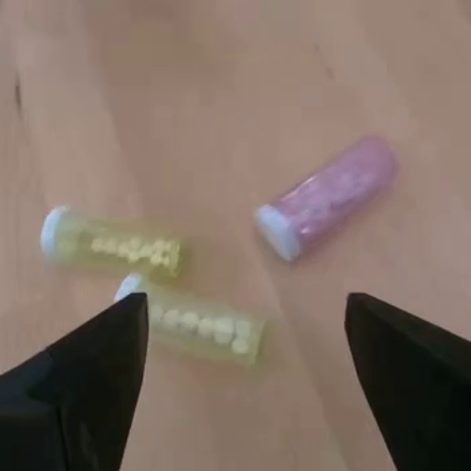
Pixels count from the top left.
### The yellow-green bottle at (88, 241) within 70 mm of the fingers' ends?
No.

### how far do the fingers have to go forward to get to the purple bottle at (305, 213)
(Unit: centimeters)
8.0 cm.

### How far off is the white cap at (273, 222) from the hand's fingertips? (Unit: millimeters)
80 mm.

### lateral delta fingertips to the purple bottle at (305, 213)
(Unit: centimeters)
Right by 2.7 cm.

